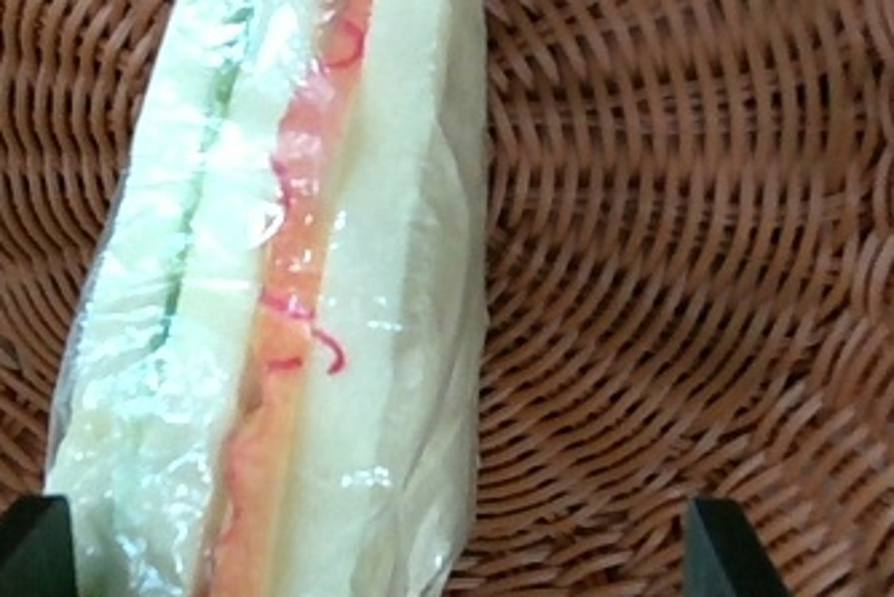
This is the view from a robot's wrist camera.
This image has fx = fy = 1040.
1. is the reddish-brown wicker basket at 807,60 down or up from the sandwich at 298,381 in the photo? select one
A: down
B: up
B
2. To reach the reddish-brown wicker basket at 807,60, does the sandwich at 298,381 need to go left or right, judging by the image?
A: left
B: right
B
